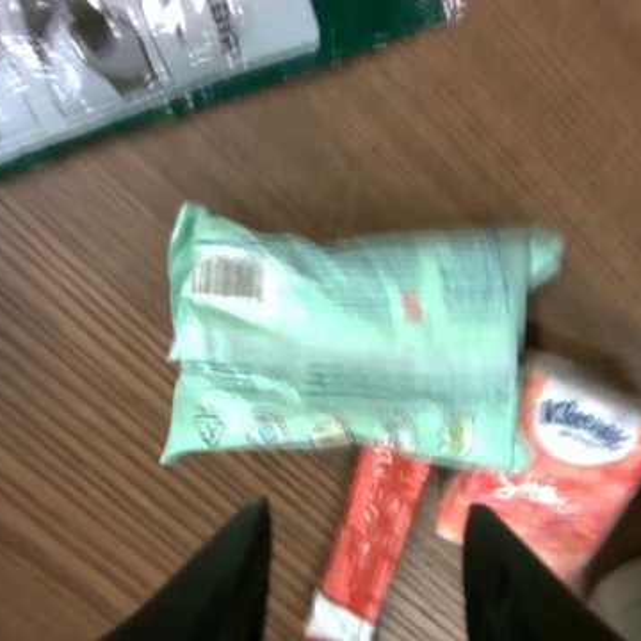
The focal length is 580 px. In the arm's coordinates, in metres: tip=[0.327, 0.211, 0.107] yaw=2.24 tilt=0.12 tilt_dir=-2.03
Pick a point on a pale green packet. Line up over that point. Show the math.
Pale green packet: at (349, 339)
Going straight down, the gripper lands at: (382, 350)
Error right in the image ≈ -0.010 m
Error up in the image ≈ 0.004 m
Image right, in the arm's axes = (cos(yaw), sin(yaw)) = (cos(2.24), sin(2.24)) = (-0.620, 0.784)
Image up, in the arm's axes = (-sin(yaw), cos(yaw)) = (-0.784, -0.620)
Move = error right × image right + error up × image up = -0.010 × (-0.620, 0.784) + 0.004 × (-0.784, -0.620) = (0.003, -0.010) m
New position = tip + move = (0.327, 0.211) + (0.003, -0.010) = (0.330, 0.201) m
Length of the move = √(0.003² + (-0.010)²) = 0.010 m
Lined up already (within 0.02 m)? 0.010 < 0.02, so yes
